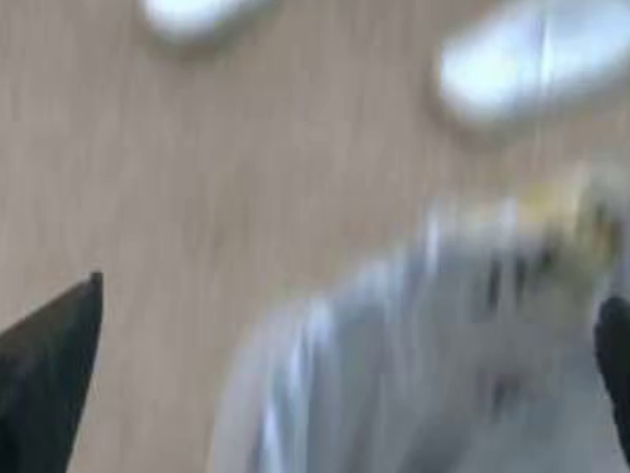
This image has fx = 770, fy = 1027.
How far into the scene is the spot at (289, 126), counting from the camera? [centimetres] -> Close to 72.7 cm.
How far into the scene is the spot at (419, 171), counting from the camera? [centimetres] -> Close to 72.2 cm.
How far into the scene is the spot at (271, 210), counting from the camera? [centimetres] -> Close to 67.8 cm.
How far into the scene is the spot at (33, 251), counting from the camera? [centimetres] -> Close to 62.4 cm.
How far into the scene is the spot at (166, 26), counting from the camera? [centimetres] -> Close to 74.7 cm.
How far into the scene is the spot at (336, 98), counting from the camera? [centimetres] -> Close to 75.3 cm.
